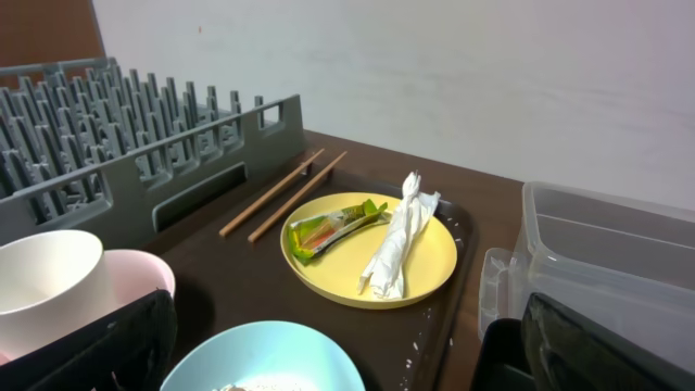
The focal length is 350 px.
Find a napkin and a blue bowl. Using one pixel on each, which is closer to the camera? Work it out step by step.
Napkin: pixel (416, 207), depth ≈ 41.1 cm
Blue bowl: pixel (262, 348), depth ≈ 23.8 cm
Comparison: 23.8 < 41.1
Answer: blue bowl
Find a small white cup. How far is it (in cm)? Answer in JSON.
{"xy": [63, 299], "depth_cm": 20.1}
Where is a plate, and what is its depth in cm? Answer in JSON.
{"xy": [329, 276], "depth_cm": 34.3}
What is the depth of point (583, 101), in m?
0.487
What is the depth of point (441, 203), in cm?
47.1
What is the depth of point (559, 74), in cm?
48.7
